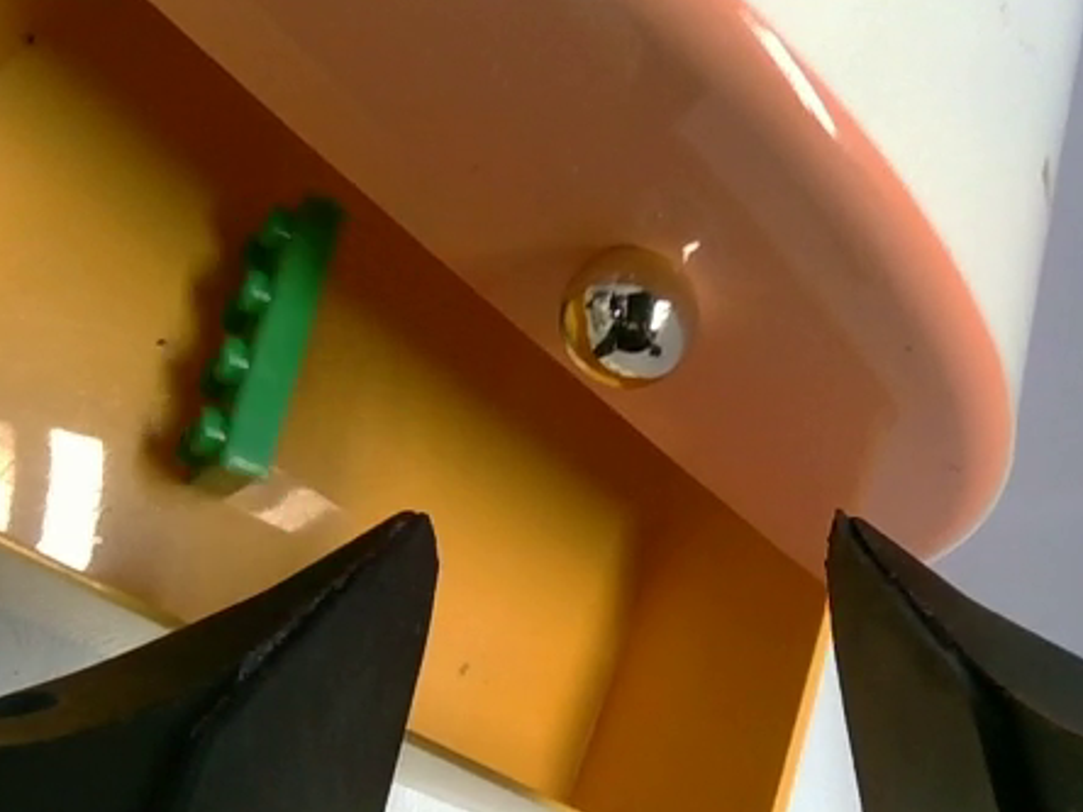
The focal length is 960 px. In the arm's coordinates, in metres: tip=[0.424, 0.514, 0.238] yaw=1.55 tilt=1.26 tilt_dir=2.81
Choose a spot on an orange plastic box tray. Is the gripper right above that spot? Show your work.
Orange plastic box tray: at (35, 149)
Going straight down, the gripper lands at: (323, 580)
Offset right in the image ≈ -0.072 m
Offset up in the image ≈ 0.085 m
Image right, in the arm's axes = (cos(yaw), sin(yaw)) = (cos(1.55), sin(1.55)) = (0.021, 1.000)
Image up, in the arm's axes = (-sin(yaw), cos(yaw)) = (-1.000, 0.021)
Move = offset right × image right + offset up × image up = -0.072 × (0.021, 1.000) + 0.085 × (-1.000, 0.021) = (-0.087, -0.070) m
New position = tip + move = (0.424, 0.514) + (-0.087, -0.070) = (0.337, 0.444) m
Distance to move = √((-0.087)² + (-0.070)²) = 0.112 m
Lined up (within 0.02 m)? 0.112 ≥ 0.02, so no
